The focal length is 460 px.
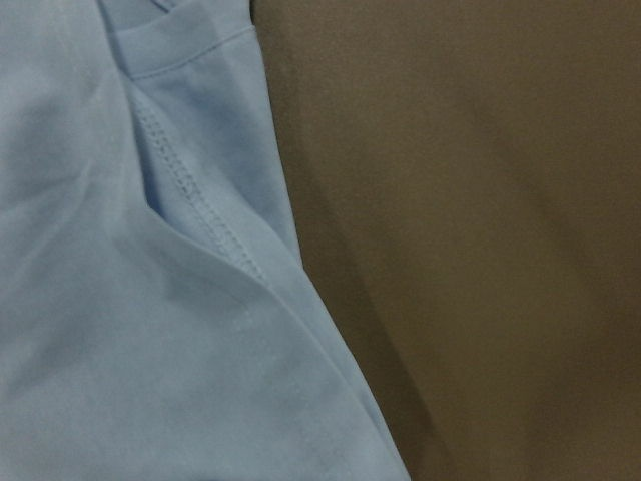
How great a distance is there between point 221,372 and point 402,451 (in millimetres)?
65

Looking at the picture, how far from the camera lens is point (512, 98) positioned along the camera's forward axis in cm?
15.3

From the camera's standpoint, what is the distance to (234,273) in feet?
0.501

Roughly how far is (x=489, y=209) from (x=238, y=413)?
0.352ft

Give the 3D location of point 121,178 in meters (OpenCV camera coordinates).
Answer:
(-0.067, -0.020, 0.155)

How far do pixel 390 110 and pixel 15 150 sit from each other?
0.129m

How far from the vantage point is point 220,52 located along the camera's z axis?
0.514 feet

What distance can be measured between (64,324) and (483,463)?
0.480 ft

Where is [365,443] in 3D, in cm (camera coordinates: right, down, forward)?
(1.4, 6.5, 14.7)

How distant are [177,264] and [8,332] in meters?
0.061

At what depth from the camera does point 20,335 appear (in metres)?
0.154

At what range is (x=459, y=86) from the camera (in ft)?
0.510

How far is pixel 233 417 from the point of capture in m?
0.152

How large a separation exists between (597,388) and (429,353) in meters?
0.054

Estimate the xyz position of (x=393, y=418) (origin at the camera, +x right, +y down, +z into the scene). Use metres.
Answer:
(0.024, 0.060, 0.155)

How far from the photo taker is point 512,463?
0.150 meters

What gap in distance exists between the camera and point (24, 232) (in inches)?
6.17

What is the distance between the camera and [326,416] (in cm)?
14.9
